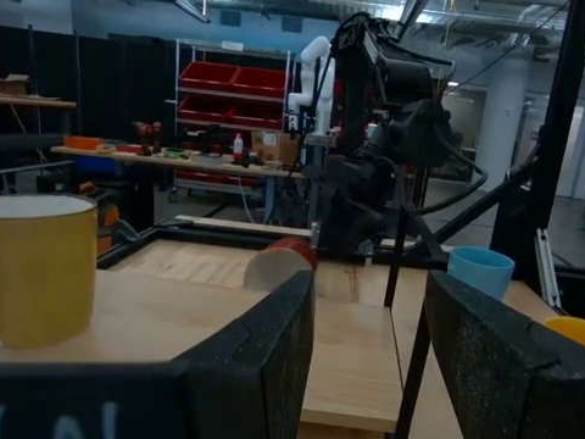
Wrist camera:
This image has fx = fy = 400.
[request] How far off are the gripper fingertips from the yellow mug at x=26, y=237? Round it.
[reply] Around 32 centimeters to the yellow mug at x=26, y=237.
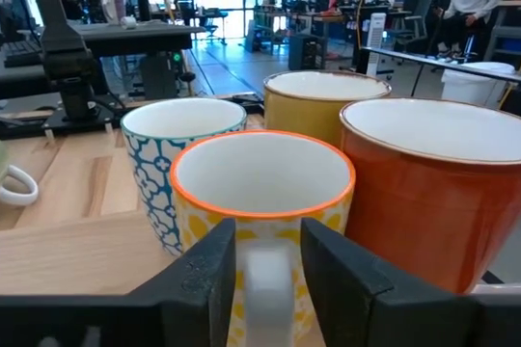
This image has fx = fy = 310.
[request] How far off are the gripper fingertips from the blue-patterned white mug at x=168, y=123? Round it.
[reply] Around 15 centimeters to the blue-patterned white mug at x=168, y=123.
